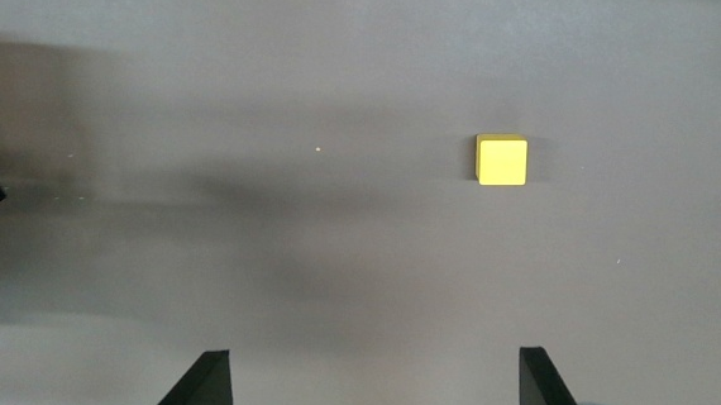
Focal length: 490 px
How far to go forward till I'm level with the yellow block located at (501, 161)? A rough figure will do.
~37 centimetres.
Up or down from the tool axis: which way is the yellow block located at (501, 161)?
Up.
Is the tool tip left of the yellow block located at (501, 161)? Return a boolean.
True
